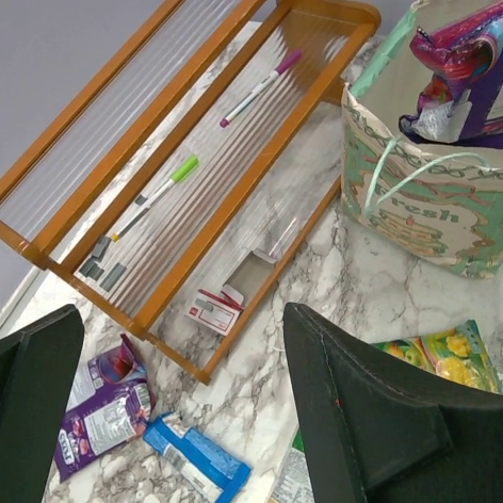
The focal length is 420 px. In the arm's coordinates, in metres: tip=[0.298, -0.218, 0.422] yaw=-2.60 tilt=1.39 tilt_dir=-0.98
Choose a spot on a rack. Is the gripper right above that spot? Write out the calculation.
Rack: pixel (64, 181)
Where the gripper would land: (292, 438)
Error right in the image ≈ -0.149 m
Error up in the image ≈ 0.184 m
Image right, in the arm's axes = (cos(yaw), sin(yaw)) = (cos(-2.60), sin(-2.60)) = (-0.857, -0.516)
Image up, in the arm's axes = (-sin(yaw), cos(yaw)) = (0.516, -0.857)
Move = error right × image right + error up × image up = -0.149 × (-0.857, -0.516) + 0.184 × (0.516, -0.857) = (0.223, -0.081) m
New position = tip + move = (0.298, -0.218) + (0.223, -0.081) = (0.521, -0.299) m
Length of the move = √(0.223² + (-0.081)²) = 0.237 m
Lined up (within 0.02 m)? 0.237 ≥ 0.02, so no
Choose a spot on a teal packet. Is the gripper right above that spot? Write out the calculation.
Teal packet: pixel (211, 469)
Where the gripper would land: (292, 438)
Error right in the image ≈ -0.095 m
Error up in the image ≈ -0.032 m
Image right, in the arm's axes = (cos(yaw), sin(yaw)) = (cos(-2.60), sin(-2.60)) = (-0.857, -0.516)
Image up, in the arm's axes = (-sin(yaw), cos(yaw)) = (0.516, -0.857)
Move = error right × image right + error up × image up = -0.095 × (-0.857, -0.516) + (-0.032) × (0.516, -0.857) = (0.065, 0.076) m
New position = tip + move = (0.298, -0.218) + (0.065, 0.076) = (0.363, -0.142) m
Length of the move = √(0.065² + 0.076²) = 0.100 m
Lined up (within 0.02 m)? 0.100 ≥ 0.02, so no
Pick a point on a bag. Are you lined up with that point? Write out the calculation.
Bag: pixel (457, 207)
Where the gripper would land: (292, 438)
Error right in the image ≈ 0.181 m
Error up in the image ≈ 0.164 m
Image right, in the arm's axes = (cos(yaw), sin(yaw)) = (cos(-2.60), sin(-2.60)) = (-0.857, -0.516)
Image up, in the arm's axes = (-sin(yaw), cos(yaw)) = (0.516, -0.857)
Move = error right × image right + error up × image up = 0.181 × (-0.857, -0.516) + 0.164 × (0.516, -0.857) = (-0.070, -0.234) m
New position = tip + move = (0.298, -0.218) + (-0.070, -0.234) = (0.228, -0.452) m
Length of the move = √((-0.070)² + (-0.234)²) = 0.244 m
Lined up (within 0.02 m)? 0.244 ≥ 0.02, so no
